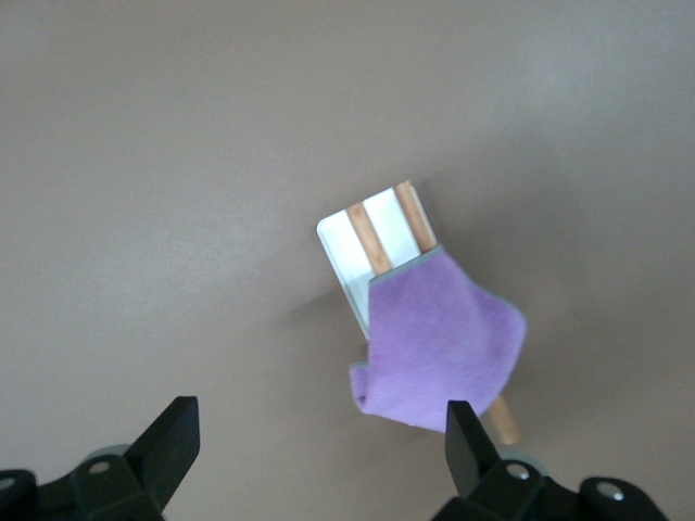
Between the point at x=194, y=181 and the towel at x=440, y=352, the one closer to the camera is the towel at x=440, y=352.
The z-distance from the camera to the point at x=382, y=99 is 0.419 metres.
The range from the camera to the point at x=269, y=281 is 0.435 metres.
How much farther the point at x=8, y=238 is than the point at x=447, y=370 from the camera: 0.109 metres.
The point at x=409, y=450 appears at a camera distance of 0.461 metres.
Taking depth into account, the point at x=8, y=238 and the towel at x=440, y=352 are 0.435 metres apart.
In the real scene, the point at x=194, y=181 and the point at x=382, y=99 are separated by 0.206 metres, point to point.
